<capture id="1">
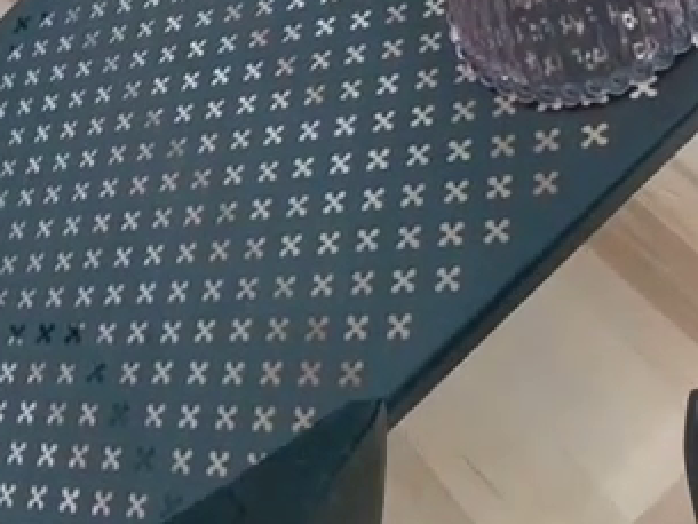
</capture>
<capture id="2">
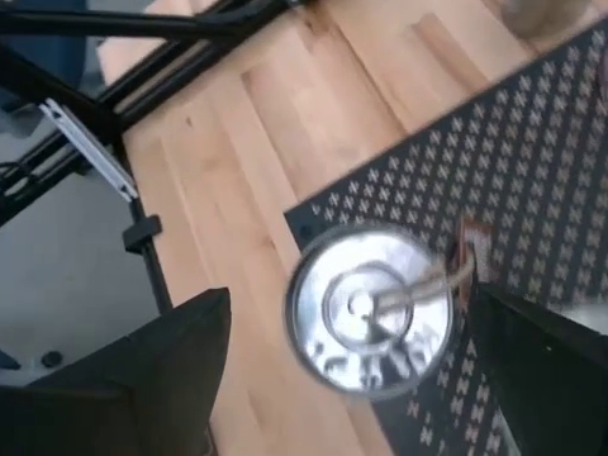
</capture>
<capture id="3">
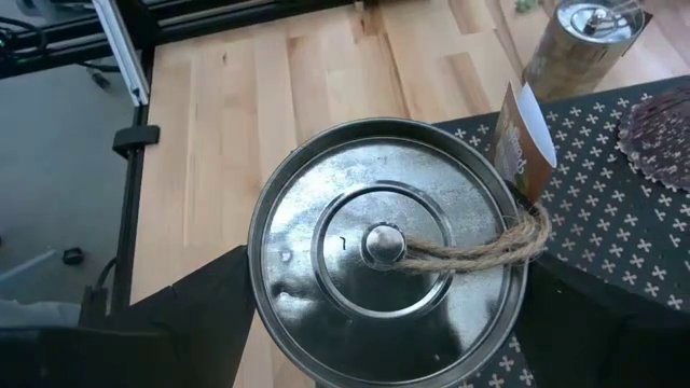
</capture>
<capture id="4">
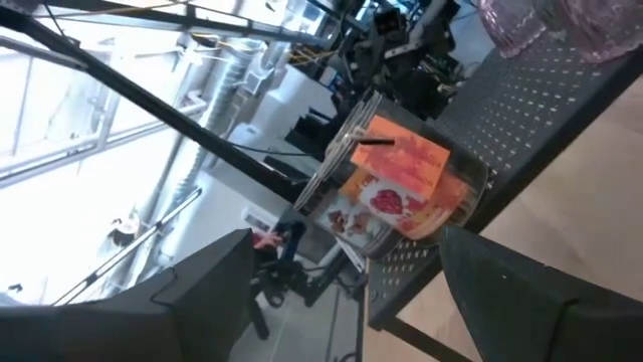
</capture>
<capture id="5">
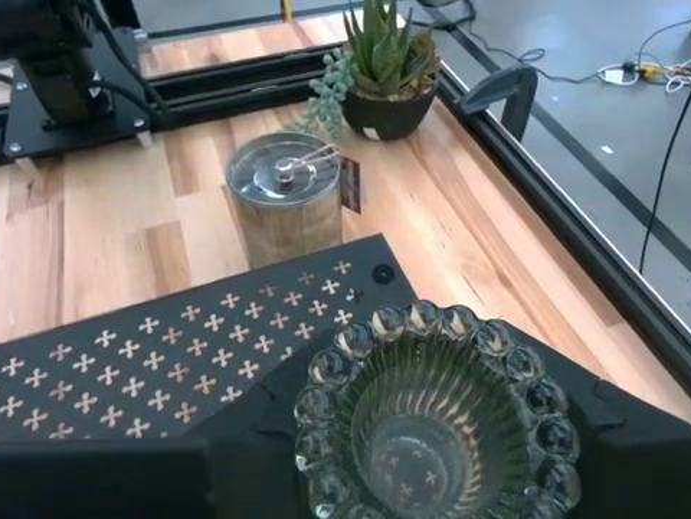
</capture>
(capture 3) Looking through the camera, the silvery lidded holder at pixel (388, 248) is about 9.3 centimetres away.
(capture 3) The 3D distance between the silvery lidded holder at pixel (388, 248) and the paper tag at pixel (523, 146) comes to 4.7 centimetres.
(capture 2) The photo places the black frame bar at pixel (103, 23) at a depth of 46.2 centimetres.
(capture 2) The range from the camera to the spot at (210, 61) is 56.0 centimetres.
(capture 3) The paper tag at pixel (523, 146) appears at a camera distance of 9.6 centimetres.
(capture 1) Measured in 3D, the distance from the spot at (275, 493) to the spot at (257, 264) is 13.4 centimetres.
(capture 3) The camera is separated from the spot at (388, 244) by 9.3 centimetres.
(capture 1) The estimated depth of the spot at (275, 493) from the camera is 7.3 centimetres.
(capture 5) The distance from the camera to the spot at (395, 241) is 39.1 centimetres.
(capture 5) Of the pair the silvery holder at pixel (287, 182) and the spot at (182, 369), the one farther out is the silvery holder at pixel (287, 182).
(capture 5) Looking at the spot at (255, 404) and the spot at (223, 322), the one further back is the spot at (223, 322).
